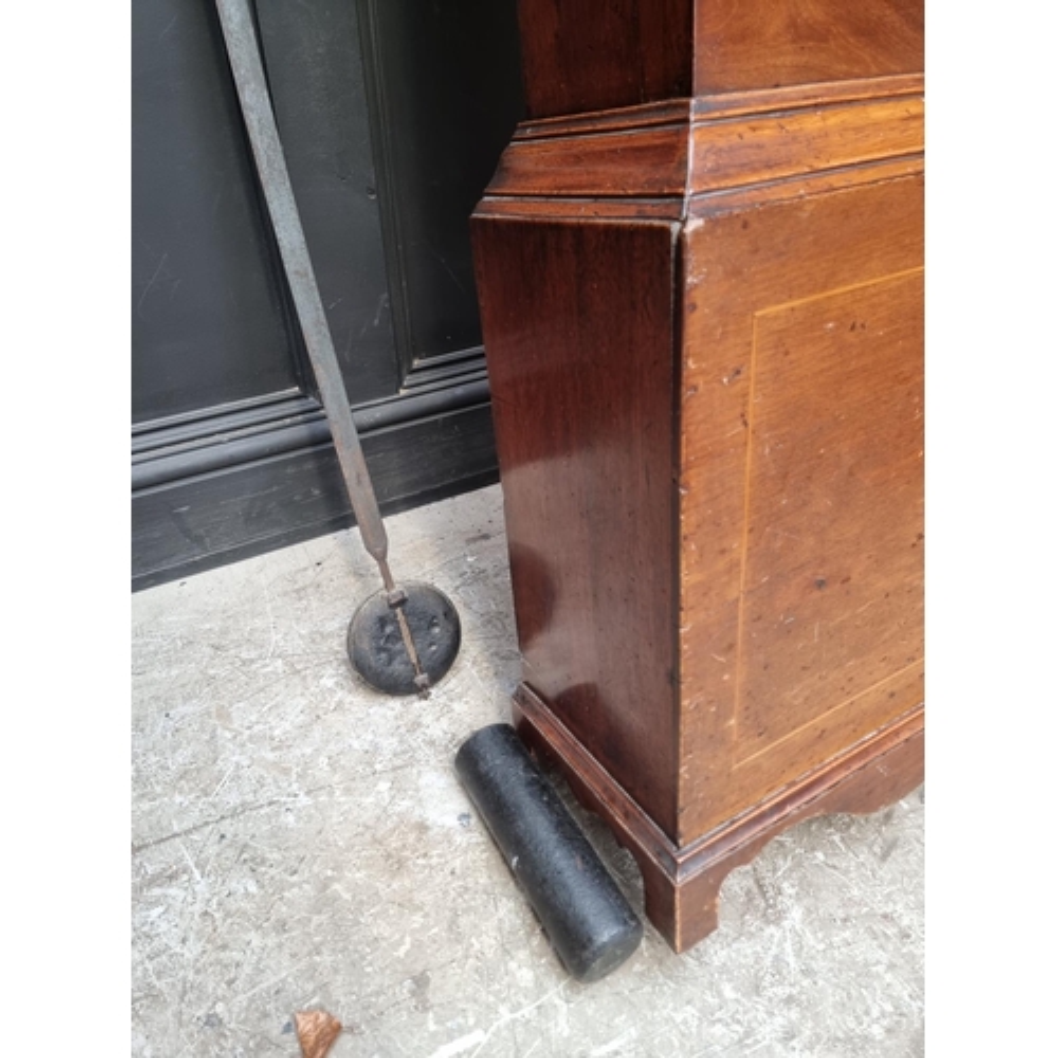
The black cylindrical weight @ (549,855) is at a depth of 31.9 inches.
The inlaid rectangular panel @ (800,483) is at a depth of 26.9 inches.
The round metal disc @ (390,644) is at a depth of 42.4 inches.
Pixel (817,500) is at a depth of 27.5 inches.
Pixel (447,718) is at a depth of 41.1 inches.
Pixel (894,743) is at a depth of 33.7 inches.
